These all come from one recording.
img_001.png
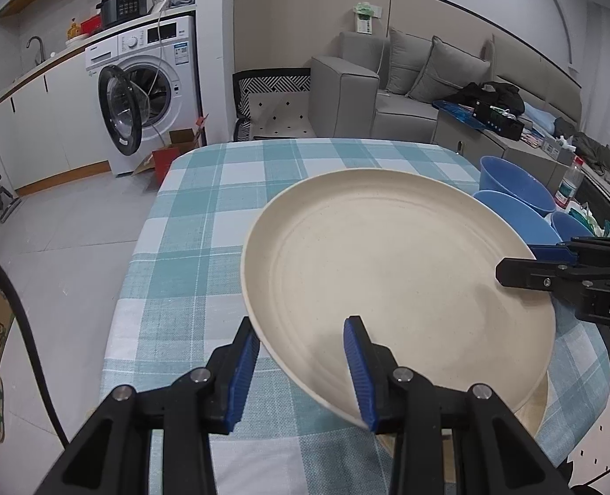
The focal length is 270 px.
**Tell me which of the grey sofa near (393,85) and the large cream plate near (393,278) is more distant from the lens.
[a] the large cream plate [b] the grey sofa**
b

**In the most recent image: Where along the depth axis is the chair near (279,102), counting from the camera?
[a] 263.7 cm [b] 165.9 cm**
b

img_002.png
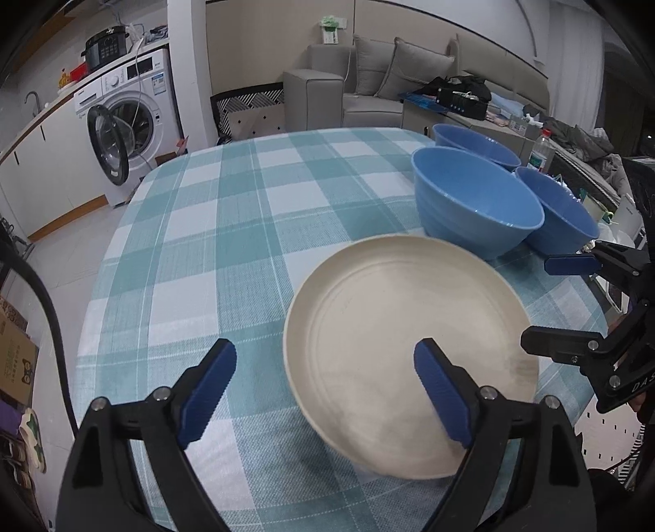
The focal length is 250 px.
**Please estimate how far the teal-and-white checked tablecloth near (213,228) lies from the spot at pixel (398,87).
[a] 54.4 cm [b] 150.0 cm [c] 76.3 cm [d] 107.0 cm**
b

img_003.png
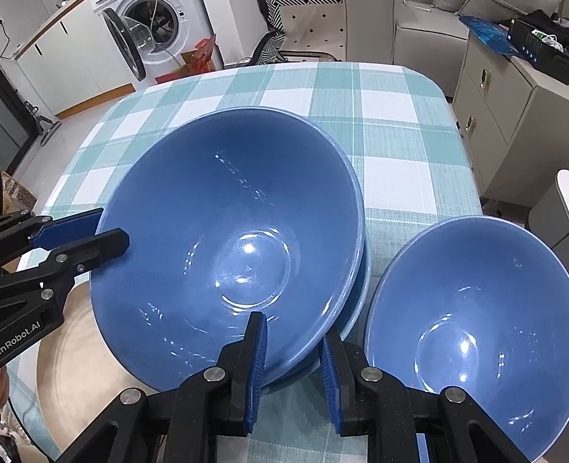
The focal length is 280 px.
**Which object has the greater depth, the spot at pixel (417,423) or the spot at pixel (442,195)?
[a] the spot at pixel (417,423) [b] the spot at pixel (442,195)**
b

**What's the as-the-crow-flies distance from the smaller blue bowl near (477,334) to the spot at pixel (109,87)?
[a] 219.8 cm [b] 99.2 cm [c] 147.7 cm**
a

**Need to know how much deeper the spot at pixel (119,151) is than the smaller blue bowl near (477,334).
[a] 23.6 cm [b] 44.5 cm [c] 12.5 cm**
a

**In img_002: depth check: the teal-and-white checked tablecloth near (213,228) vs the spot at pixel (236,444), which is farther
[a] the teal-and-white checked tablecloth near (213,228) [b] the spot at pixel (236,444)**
a

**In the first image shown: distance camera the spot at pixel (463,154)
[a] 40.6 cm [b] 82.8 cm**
b

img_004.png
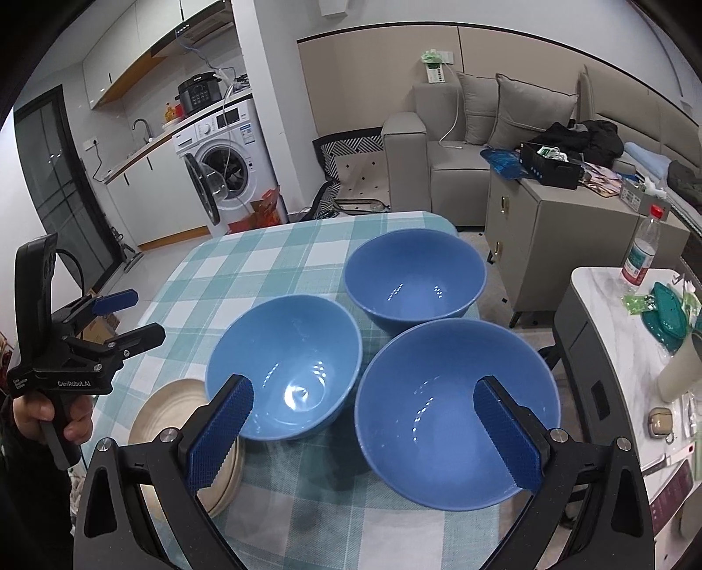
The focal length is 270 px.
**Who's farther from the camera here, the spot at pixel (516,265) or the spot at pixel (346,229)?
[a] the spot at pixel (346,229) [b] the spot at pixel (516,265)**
b

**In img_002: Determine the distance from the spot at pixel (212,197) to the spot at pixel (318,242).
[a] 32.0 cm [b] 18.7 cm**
b

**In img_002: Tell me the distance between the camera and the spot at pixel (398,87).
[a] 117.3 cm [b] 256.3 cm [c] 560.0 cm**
a

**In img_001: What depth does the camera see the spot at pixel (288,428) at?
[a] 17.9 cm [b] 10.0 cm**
a

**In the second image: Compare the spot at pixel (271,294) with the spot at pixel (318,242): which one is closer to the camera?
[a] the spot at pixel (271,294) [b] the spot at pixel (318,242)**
a

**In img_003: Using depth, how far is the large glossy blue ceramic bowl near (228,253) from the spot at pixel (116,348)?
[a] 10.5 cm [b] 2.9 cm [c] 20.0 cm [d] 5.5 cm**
a

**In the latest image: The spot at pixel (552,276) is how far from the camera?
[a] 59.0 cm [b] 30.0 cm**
a

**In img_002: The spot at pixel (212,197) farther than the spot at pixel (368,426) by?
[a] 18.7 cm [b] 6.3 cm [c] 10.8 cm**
a

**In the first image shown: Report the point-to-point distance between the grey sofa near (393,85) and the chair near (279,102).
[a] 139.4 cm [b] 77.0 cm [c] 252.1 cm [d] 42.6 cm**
b

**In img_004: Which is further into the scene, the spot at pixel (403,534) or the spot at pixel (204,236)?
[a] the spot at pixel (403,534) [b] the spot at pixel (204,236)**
b

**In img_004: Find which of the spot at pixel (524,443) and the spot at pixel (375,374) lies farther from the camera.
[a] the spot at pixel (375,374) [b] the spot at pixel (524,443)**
a

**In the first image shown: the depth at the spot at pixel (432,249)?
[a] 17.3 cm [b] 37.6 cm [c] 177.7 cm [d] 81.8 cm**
a

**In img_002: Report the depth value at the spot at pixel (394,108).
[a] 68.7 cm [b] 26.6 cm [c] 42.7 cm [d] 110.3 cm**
d

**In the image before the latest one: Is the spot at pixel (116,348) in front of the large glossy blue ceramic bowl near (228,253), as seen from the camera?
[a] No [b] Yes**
b

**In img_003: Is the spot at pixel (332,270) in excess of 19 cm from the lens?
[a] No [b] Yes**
a

